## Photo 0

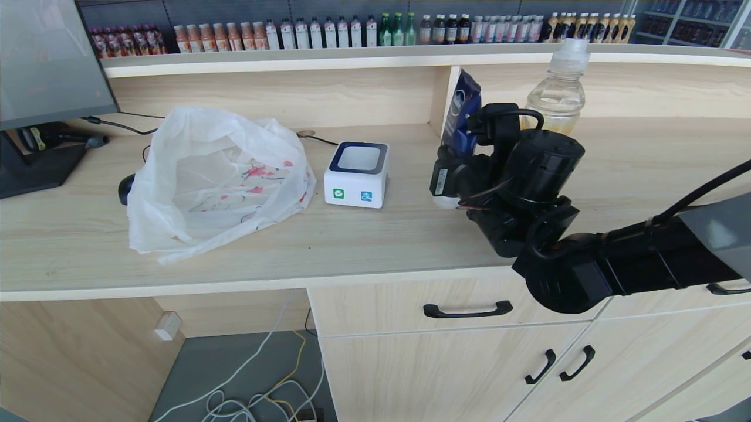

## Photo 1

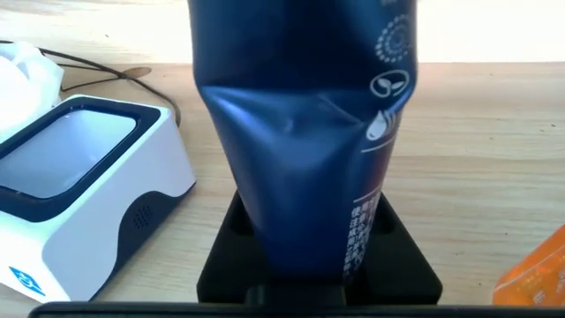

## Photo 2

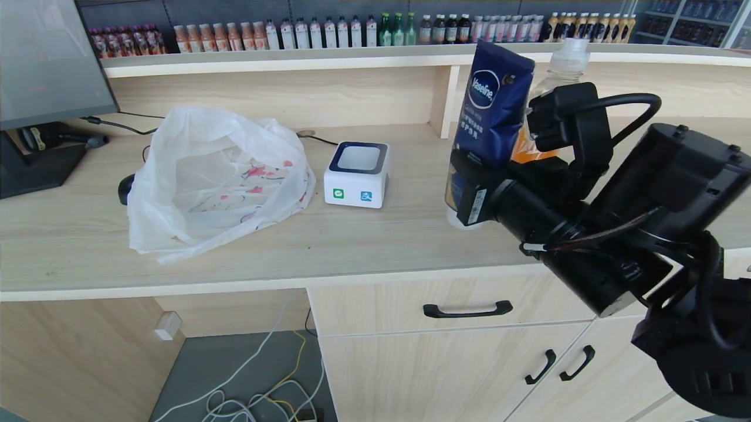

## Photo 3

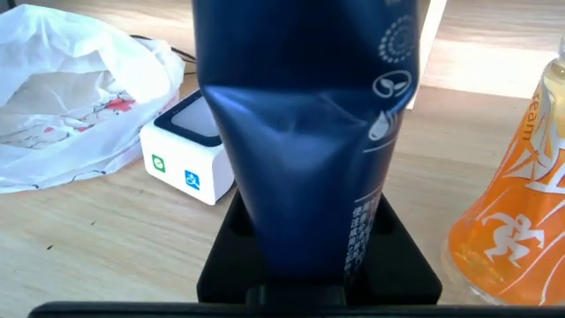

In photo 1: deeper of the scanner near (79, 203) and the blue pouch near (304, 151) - the scanner
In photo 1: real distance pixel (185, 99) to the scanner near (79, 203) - 24 centimetres
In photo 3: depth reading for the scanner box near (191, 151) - 25 centimetres
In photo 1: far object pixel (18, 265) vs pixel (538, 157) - pixel (538, 157)
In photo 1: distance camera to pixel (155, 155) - 18 centimetres
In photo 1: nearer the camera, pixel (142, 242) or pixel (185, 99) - pixel (142, 242)
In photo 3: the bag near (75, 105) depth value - 44 centimetres
